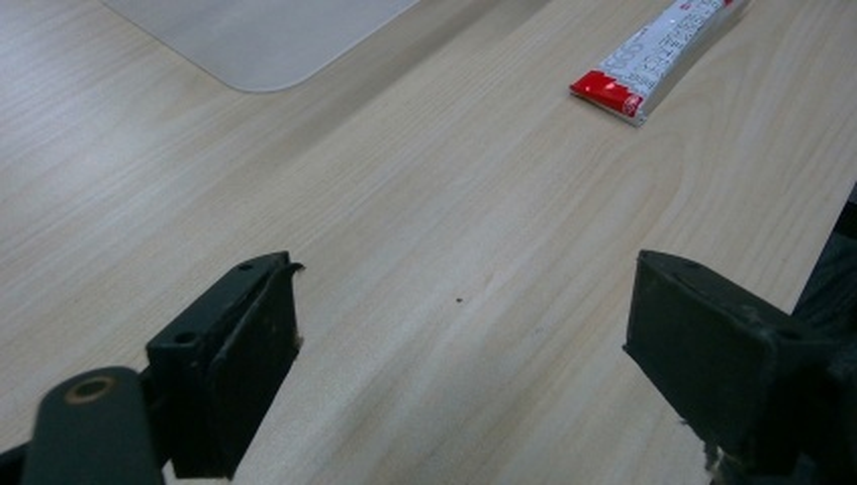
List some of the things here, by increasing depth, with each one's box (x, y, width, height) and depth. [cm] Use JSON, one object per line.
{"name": "red and white packet", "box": [570, 0, 180, 125], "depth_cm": 18.6}
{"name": "translucent plastic mat", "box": [103, 0, 315, 91], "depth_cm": 22.2}

